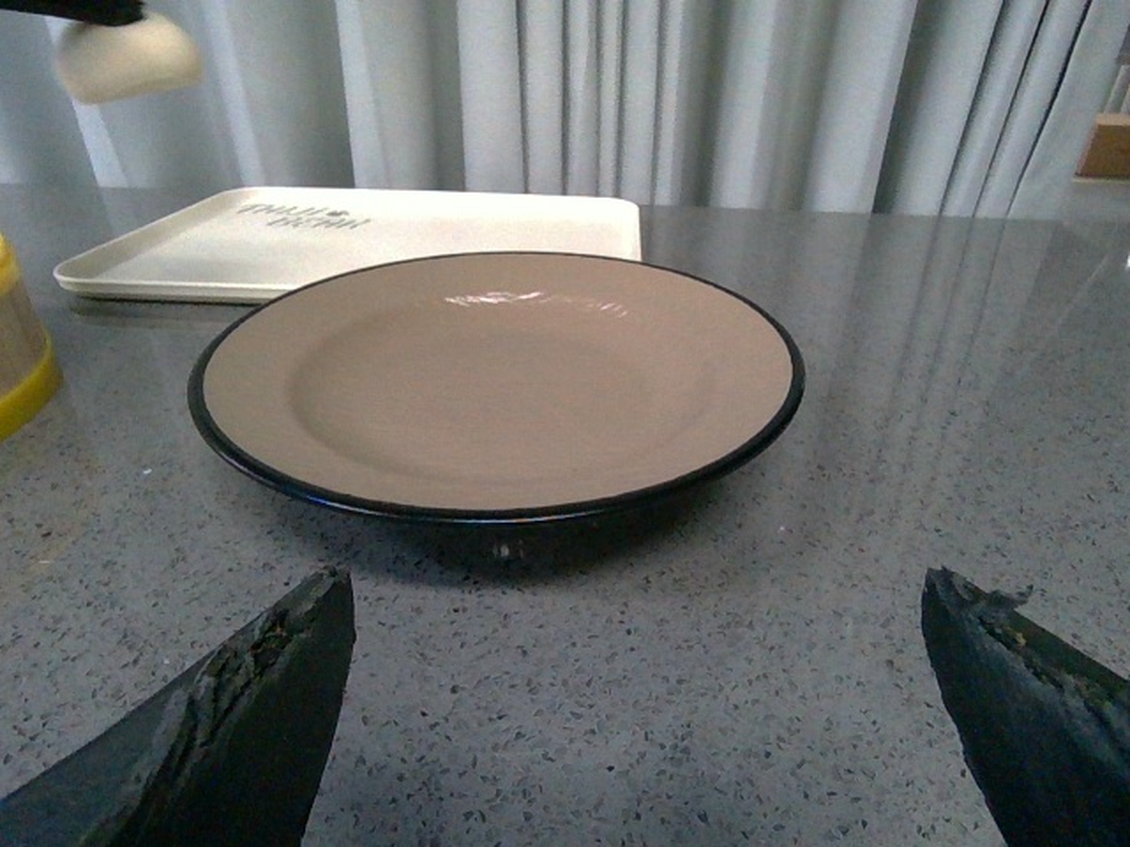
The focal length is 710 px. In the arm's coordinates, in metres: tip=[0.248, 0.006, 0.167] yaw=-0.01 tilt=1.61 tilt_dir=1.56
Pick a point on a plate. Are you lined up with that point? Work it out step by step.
Plate: at (468, 387)
Spot straight below the gripper: below the picture
Error right in the picture: about -0.051 m
Error up in the picture: about 0.201 m
Picture right, in the arm's axes = (cos(yaw), sin(yaw)) = (cos(-0.01), sin(-0.01)) = (1.000, -0.010)
Picture up, in the arm's axes = (-sin(yaw), cos(yaw)) = (0.010, 1.000)
Move = error right * picture right + error up * picture up = -0.051 * (1.000, -0.010) + 0.201 * (0.010, 1.000) = (-0.049, 0.202) m
New position = tip + move = (0.248, 0.006) + (-0.049, 0.202) = (0.199, 0.208) m
Length of the move = sqrt((-0.049)^2 + 0.202^2) = 0.208 m
Lined up (within 0.02 m)? 0.208 >= 0.02, so no
